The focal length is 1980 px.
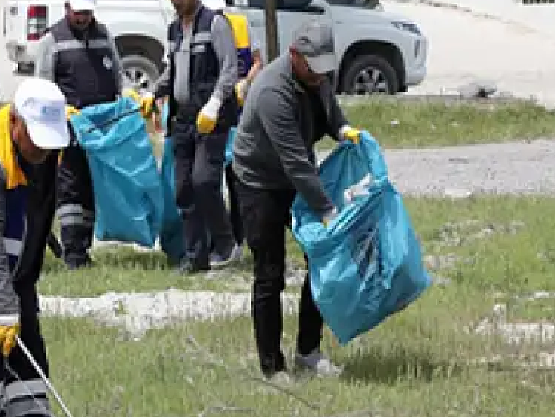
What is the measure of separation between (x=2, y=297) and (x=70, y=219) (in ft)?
20.3

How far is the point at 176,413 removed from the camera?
8.13 meters

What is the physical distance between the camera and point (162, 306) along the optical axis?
11025mm

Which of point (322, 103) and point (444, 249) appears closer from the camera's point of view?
point (322, 103)

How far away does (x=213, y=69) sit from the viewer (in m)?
12.0

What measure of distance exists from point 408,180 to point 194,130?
6.69 m

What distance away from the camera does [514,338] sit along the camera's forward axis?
32.9 feet

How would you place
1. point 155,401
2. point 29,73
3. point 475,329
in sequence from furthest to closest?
point 29,73, point 475,329, point 155,401

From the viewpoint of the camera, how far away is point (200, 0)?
12.1 metres

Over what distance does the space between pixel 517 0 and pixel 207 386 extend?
102ft

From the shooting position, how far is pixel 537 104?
86.3ft

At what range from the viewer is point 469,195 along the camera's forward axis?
1673cm

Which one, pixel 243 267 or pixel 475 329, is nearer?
pixel 475 329

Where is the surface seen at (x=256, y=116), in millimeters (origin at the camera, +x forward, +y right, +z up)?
(8796, -93, 406)

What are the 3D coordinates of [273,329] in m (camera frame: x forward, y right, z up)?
(8.91, -0.02, -0.55)

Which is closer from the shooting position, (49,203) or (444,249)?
(49,203)

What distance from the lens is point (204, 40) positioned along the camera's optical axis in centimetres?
1200

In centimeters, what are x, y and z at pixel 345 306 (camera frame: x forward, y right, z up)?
(870, 30, -43)

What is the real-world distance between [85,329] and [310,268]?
1832 mm

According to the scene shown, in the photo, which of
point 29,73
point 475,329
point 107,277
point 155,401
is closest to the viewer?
point 155,401

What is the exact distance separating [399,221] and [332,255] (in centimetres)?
39

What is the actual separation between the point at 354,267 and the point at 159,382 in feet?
3.29

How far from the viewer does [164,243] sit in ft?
41.4
